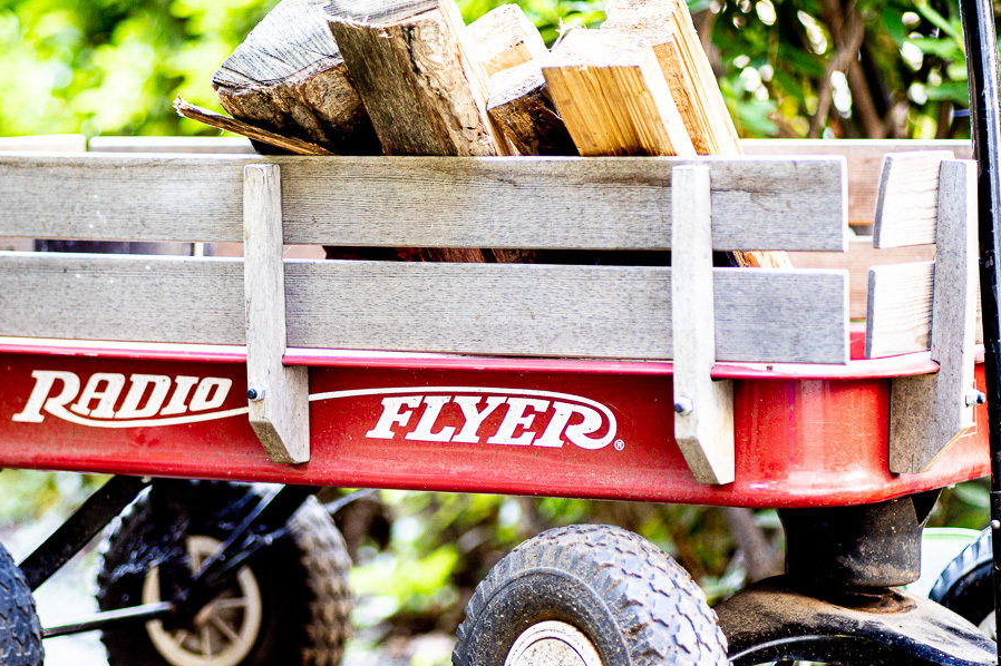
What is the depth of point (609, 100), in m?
3.04
